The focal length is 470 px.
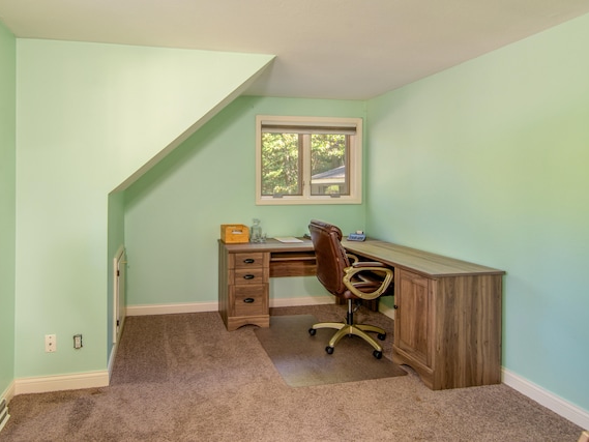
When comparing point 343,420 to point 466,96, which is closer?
point 343,420

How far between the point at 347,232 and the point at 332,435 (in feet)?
9.79

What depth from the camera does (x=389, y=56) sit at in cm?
329

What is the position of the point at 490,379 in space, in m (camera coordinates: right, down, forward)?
(1.24, 1.01, 2.99)

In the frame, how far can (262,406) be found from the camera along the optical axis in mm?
2705

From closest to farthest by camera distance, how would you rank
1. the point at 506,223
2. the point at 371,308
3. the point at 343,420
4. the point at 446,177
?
1. the point at 343,420
2. the point at 506,223
3. the point at 446,177
4. the point at 371,308

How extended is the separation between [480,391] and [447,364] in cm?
26

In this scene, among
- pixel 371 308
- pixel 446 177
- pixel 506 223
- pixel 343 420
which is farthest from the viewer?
pixel 371 308

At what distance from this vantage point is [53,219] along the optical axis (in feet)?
9.48

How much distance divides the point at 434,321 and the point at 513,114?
1.39 m

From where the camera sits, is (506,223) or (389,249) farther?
(389,249)

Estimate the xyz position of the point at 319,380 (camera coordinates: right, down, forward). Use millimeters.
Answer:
(163, 1044, 3078)

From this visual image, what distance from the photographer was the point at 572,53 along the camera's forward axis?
2530 mm

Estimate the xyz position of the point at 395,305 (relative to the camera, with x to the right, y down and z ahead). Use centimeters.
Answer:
(73, 61, 337)

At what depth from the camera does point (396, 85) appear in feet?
13.9

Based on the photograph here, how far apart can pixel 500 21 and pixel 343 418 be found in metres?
2.33

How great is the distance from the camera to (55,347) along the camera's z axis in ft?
9.58

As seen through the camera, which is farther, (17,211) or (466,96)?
(466,96)

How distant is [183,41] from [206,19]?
0.47m

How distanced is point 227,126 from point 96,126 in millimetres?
1907

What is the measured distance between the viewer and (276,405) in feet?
8.92

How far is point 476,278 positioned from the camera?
2.94 m

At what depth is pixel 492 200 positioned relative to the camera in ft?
10.3
